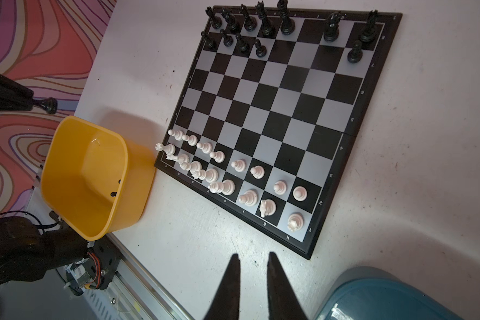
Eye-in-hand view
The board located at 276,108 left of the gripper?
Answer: nope
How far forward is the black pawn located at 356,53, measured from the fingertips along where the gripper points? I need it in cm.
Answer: 17.6 centimeters along the approach axis.
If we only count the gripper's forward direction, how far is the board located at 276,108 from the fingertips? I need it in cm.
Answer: Something like 18.9 centimeters.
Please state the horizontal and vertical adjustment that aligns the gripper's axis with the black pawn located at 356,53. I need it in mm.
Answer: Shift 124 millimeters to the right and 94 millimeters up.
